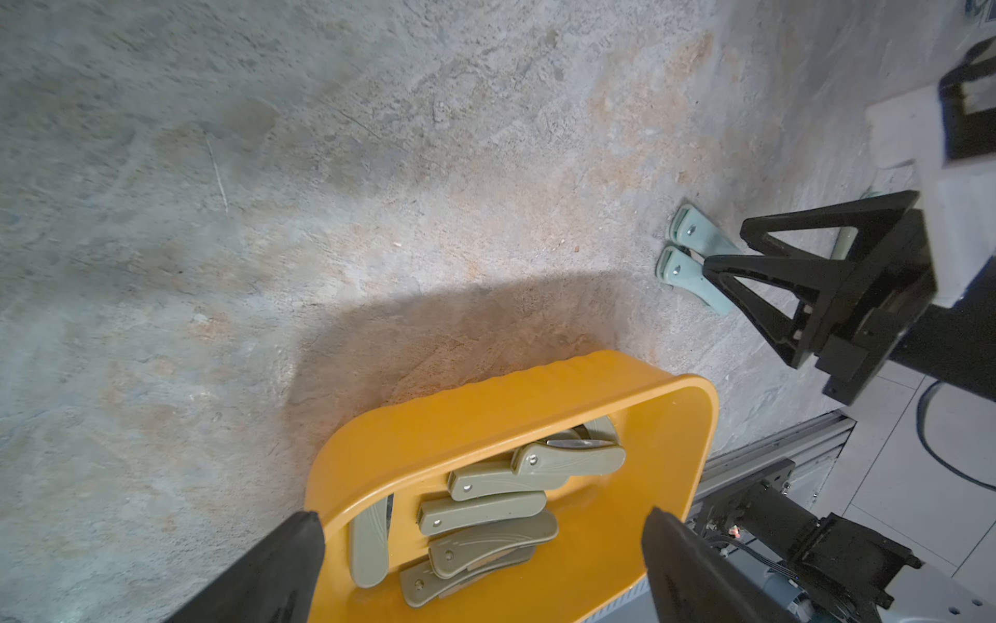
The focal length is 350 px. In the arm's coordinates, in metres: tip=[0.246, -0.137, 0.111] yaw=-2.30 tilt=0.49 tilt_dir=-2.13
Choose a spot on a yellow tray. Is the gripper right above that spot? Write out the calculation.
Yellow tray: pixel (396, 450)
Where the gripper would land: (393, 362)
Offset right in the picture ≈ -0.012 m
Offset up in the picture ≈ -0.012 m
Picture right, in the arm's axes = (cos(yaw), sin(yaw)) = (cos(-2.30), sin(-2.30)) = (-0.666, -0.746)
Picture up, in the arm's axes = (-sin(yaw), cos(yaw)) = (0.746, -0.666)
Move = offset right * picture right + offset up * picture up = -0.012 * (-0.666, -0.746) + (-0.012) * (0.746, -0.666) = (-0.001, 0.017) m
New position = tip + move = (0.246, -0.137) + (-0.001, 0.017) = (0.245, -0.120) m
Distance to move = sqrt((-0.001)^2 + 0.017^2) = 0.017 m
Lined up (within 0.02 m)? 0.017 < 0.02, so yes
